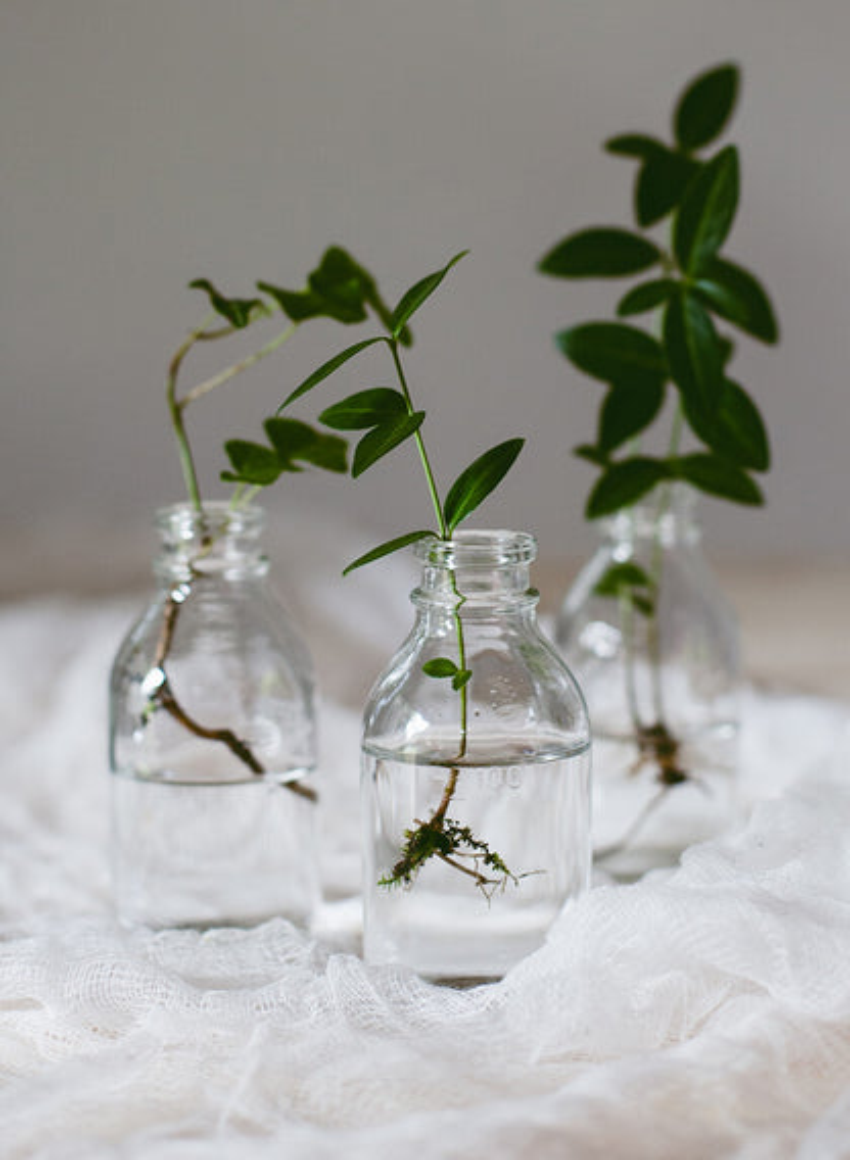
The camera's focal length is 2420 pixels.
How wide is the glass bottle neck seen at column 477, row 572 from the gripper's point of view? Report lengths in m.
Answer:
Approx. 0.03 metres
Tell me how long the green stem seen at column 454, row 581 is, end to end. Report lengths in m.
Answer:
Approx. 0.11 metres
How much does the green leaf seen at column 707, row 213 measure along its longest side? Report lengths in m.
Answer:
Approx. 0.04 metres
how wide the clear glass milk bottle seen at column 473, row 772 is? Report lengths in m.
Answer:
Approx. 0.06 metres
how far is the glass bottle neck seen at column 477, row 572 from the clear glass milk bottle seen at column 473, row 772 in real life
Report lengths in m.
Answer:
Approx. 0.05 metres
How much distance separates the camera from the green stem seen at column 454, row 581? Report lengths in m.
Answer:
Approx. 0.59 metres
